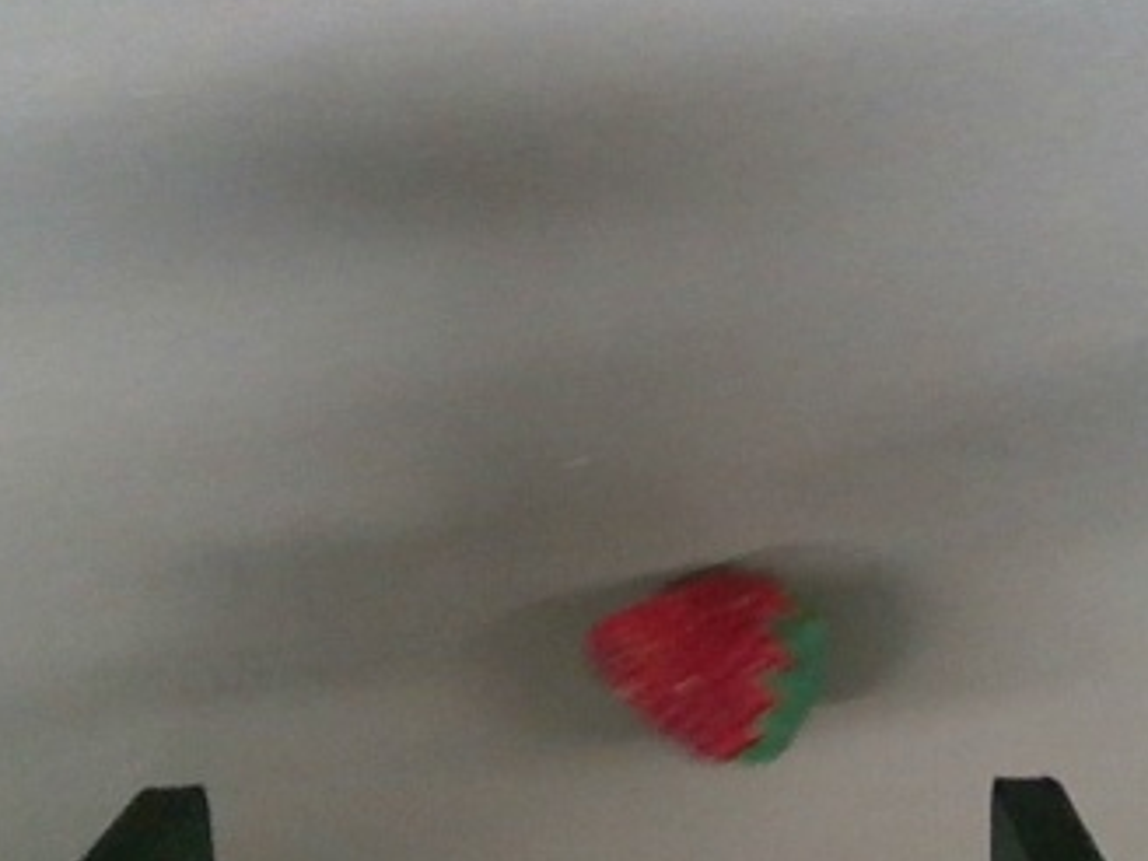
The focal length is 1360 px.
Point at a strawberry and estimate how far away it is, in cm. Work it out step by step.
Pixel: (722, 649)
Opposite edges: (655, 595), (793, 734)
Size in pixels = √((793 - 655)² + (734 - 595)²) = 196 px
Physical size ≈ 3.2 cm
Depth = focal length × physical size / size in pixels = 1360 × 3.2 / 196 = 22.2 cm
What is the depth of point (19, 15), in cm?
20.8
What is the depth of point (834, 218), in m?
0.215
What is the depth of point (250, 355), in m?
0.224
